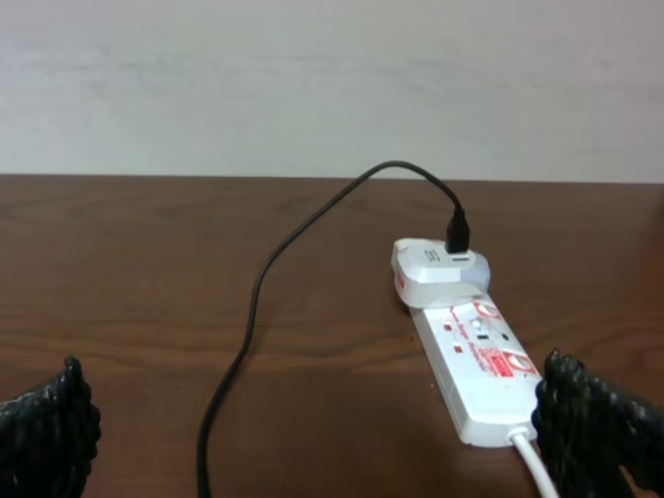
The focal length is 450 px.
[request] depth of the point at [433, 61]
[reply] Approximately 56.2 cm
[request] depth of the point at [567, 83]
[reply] Approximately 59.4 cm
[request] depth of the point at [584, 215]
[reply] Approximately 57.1 cm
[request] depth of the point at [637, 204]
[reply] Approximately 61.0 cm
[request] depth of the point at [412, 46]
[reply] Approximately 55.0 cm
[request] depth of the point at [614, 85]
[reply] Approximately 60.1 cm
